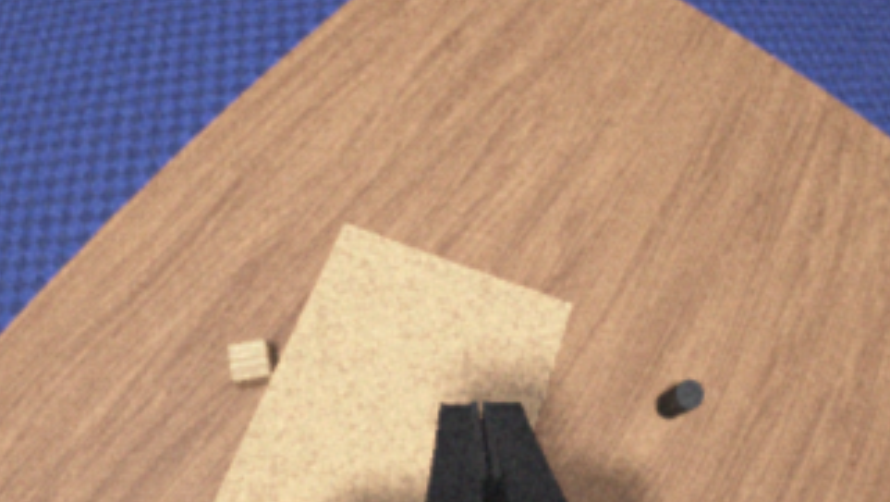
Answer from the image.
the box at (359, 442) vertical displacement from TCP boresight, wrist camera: Down 49mm.
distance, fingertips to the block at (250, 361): 194mm.
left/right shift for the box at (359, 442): Left 34mm.
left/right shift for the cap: Right 109mm.
